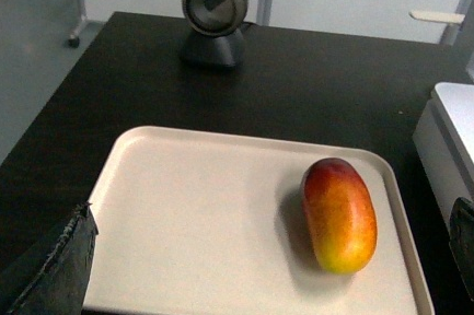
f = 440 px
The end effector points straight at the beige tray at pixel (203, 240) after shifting 34 millimeters to the left and 233 millimeters down.
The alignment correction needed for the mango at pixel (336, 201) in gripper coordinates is 83 millimeters to the right and 185 millimeters down.
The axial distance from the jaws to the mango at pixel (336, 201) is 214 millimeters.
